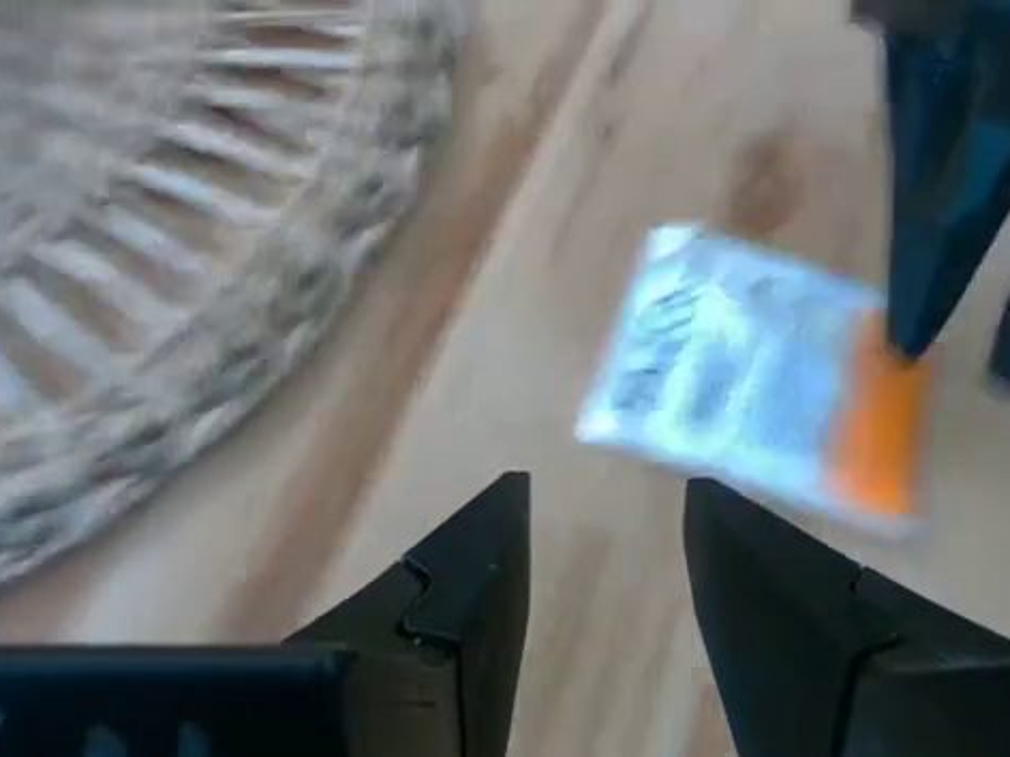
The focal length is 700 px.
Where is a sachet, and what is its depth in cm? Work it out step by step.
Pixel: (747, 383)
Endpoints: (616, 324), (920, 426)
Size in pixels = √((920 − 616)² + (426 − 324)²) = 321 px
Real size ≈ 8.4 cm
Depth = focal length × real size / size in pixels = 700 × 8.4 / 321 = 18.3 cm
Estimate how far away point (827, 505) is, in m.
0.17
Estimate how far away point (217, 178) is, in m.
0.18
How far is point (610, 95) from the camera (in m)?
0.20
